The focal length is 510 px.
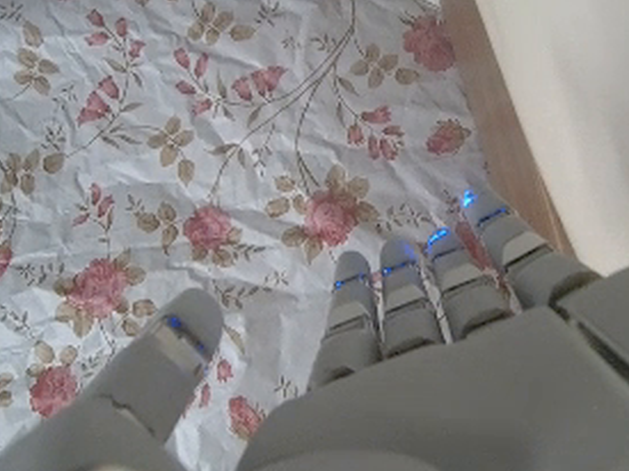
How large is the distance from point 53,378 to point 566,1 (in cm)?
54.7

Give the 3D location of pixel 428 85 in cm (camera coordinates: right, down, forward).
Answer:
(12.4, -14.7, 52.8)

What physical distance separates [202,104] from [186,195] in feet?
0.294

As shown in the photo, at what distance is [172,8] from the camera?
57.3 centimetres

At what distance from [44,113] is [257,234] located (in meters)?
0.264

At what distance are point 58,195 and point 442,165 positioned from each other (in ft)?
1.312

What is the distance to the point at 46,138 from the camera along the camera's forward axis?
59.0cm

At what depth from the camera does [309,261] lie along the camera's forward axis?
1.705 ft

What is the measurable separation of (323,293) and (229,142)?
0.174m

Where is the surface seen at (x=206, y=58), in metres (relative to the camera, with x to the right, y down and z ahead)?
(-0.108, -0.172, 0.560)

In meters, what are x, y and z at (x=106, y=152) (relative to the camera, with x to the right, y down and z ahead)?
(-0.211, -0.081, 0.575)

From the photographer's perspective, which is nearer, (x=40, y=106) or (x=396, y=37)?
(x=396, y=37)

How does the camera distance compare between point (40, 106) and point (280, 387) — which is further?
point (40, 106)

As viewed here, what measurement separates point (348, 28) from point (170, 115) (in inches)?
8.12

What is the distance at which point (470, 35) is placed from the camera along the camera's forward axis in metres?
0.444

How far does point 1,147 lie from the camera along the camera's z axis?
596 millimetres

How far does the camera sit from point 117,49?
57.9cm

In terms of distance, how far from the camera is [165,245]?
1.790ft

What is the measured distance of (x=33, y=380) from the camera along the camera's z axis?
1.837 feet

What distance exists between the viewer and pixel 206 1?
568mm
